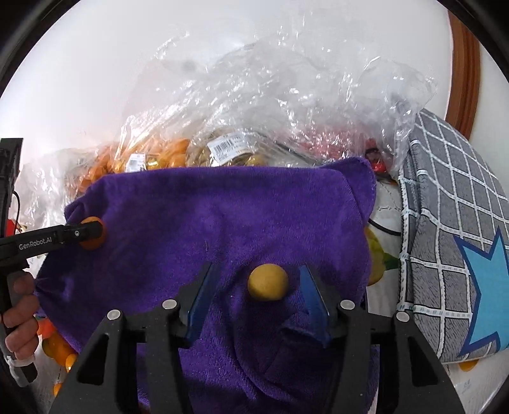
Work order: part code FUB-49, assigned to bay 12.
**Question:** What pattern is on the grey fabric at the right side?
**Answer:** A white grid with a blue star

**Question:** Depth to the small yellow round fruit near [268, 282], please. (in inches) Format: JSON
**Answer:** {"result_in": 4.7}

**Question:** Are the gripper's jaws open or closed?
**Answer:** The gripper's jaws are open.

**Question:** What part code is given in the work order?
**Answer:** FUB-49

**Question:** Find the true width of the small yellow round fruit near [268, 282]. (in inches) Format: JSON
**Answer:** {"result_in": 1.1}

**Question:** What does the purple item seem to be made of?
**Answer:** It seems to be made of a soft, fuzzy fabric, like a towel.

